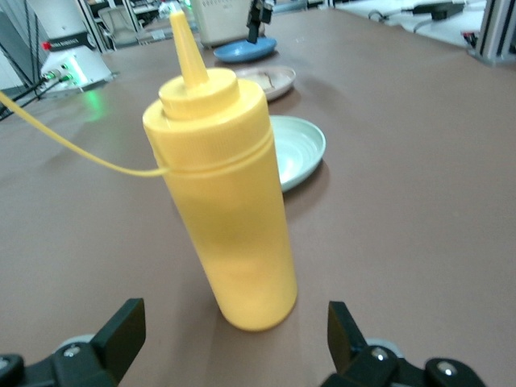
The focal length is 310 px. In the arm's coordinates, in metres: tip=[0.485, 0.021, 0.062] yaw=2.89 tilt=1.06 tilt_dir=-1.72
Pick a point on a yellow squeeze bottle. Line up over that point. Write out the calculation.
Yellow squeeze bottle: pixel (208, 129)
Where the gripper would land: (263, 367)
Gap right in the picture ≈ 0.008 m (measured parallel to the ground, though from here the point appears left of the landing spot)
Gap up in the picture ≈ 0.020 m
Picture right, in the arm's axes = (cos(yaw), sin(yaw)) = (cos(2.89), sin(2.89)) = (-0.969, 0.249)
Picture up, in the arm's axes = (-sin(yaw), cos(yaw)) = (-0.249, -0.969)
Move = gap right · picture right + gap up · picture up = 0.008 · (-0.969, 0.249) + 0.020 · (-0.249, -0.969) = (-0.013, -0.017) m
Goal = tip + move = (0.485, 0.021) + (-0.013, -0.017) = (0.472, 0.004) m
Length of the move = √((-0.013)² + (-0.017)²) = 0.021 m
Lined up already (within 0.02 m)? 0.021 ≥ 0.02, so no
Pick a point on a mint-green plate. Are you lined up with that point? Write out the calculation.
Mint-green plate: pixel (300, 141)
Where the gripper would land: (263, 367)
Gap right in the picture ≈ 0.061 m
Gap up in the picture ≈ 0.289 m
Picture right, in the arm's axes = (cos(yaw), sin(yaw)) = (cos(2.89), sin(2.89)) = (-0.969, 0.249)
Picture up, in the arm's axes = (-sin(yaw), cos(yaw)) = (-0.249, -0.969)
Move = gap right · picture right + gap up · picture up = 0.061 · (-0.969, 0.249) + 0.289 · (-0.249, -0.969) = (-0.131, -0.265) m
Goal = tip + move = (0.485, 0.021) + (-0.131, -0.265) = (0.354, -0.244) m
Length of the move = √((-0.131)² + (-0.265)²) = 0.296 m
Lined up (within 0.02 m)? 0.296 ≥ 0.02, so no
